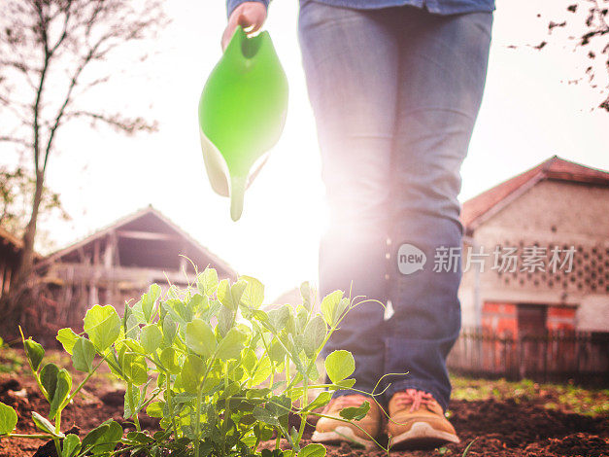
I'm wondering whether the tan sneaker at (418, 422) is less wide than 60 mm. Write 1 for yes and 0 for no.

0

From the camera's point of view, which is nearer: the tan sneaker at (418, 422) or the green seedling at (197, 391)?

green seedling

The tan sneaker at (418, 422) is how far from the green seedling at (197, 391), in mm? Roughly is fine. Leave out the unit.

555

